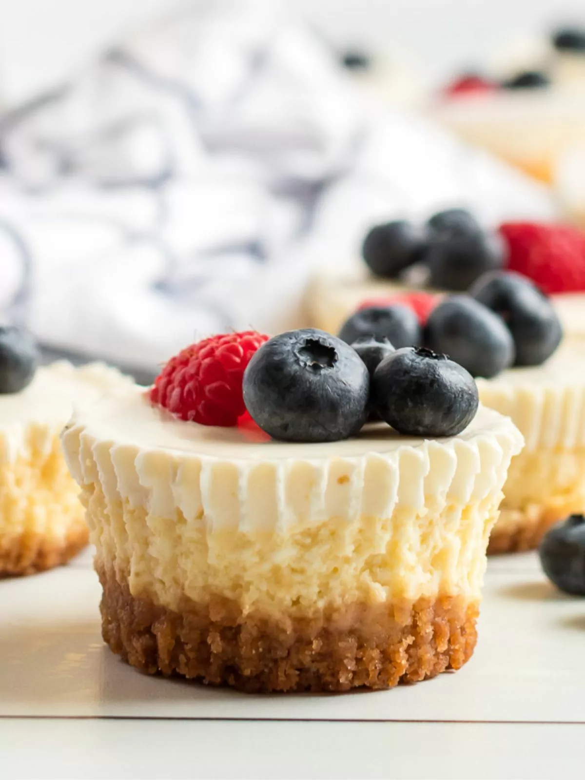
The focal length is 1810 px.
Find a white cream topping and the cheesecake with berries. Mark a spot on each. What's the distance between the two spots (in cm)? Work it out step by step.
White cream topping: at (275, 470), depth ~ 24.1 cm
Cheesecake with berries: at (293, 513), depth ~ 24.3 cm
Difference across the image ~ 0.6 cm
Depth difference = 24.3 - 24.1 = 0.2 cm
Distance = sqrt(difference across the image**2 + depth difference**2) = sqrt(0.6**2 + 0.2**2) = 0.6 cm
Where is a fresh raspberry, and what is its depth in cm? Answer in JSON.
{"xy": [207, 379], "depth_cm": 26.2}
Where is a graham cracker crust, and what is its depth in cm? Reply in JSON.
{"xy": [288, 643], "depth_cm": 24.8}
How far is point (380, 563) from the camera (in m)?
0.25
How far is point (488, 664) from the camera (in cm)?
26.1
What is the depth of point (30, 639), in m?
0.27
